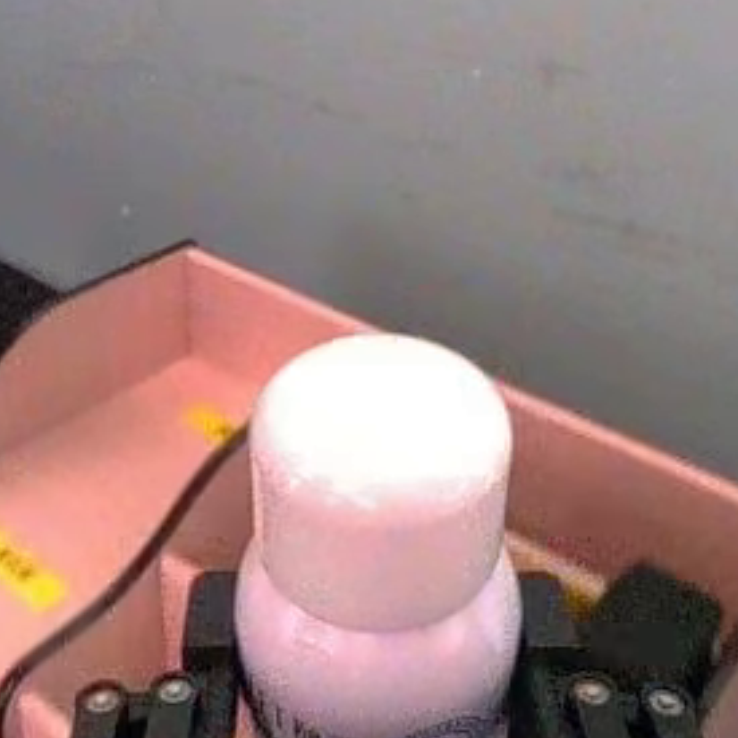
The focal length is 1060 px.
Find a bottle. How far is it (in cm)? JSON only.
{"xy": [377, 586], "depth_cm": 12.5}
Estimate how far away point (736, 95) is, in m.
0.375
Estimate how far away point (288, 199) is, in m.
0.545
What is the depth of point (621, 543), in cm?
35.3
